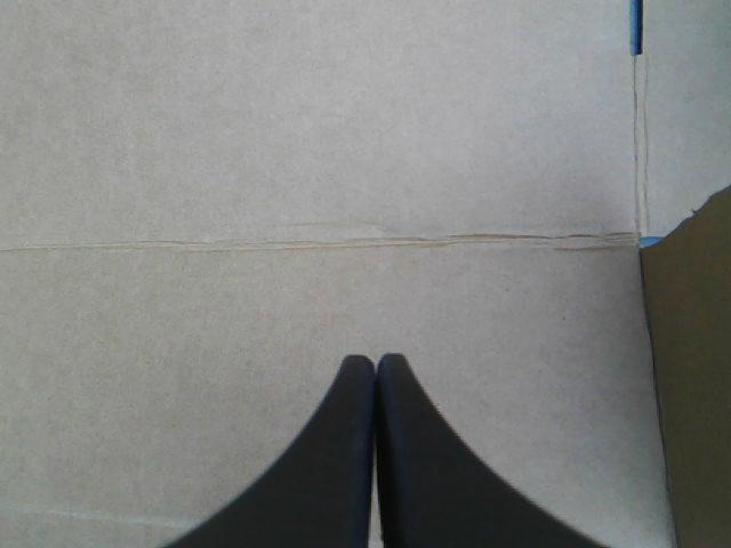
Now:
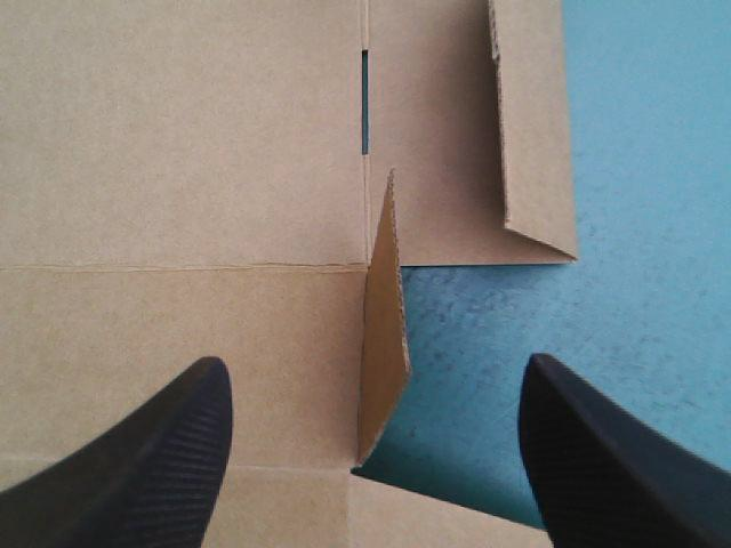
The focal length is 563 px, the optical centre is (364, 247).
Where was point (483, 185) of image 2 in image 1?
out of view
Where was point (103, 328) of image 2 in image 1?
[256, 333]
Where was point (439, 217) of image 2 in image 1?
out of view
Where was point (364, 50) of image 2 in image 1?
out of view
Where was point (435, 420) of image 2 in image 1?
out of view
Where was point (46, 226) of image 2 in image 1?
[156, 188]
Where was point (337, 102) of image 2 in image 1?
out of view
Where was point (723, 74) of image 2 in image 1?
out of view
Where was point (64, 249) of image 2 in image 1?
[185, 220]
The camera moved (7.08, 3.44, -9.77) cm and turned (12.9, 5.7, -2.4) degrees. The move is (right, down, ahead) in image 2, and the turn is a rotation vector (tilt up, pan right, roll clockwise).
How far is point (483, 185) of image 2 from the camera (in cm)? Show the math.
Same point in image 1: out of view, so can't triangulate
Depth ≈ 29.5 cm
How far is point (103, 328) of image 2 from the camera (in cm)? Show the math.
Same point in image 1: (256, 333)
Lens distortion: small
With the camera's turn undone = (256, 333) rotated by (-12.9, -5.7, 2.4) degrees = (181, 468)
Shift in y = 468 − 328 = 140 px
Pixels from centre = 468 − 247 = 221 px
Depth = (focal length × move down − pixels from centre × move ahead) ÷ shift = (563 × 3.44 − 221 × (-9.77)) ÷ 140 = (1936.72 − (-2159.17)) ÷ 140 = 4095.89 ÷ 140 = 29.3 cm
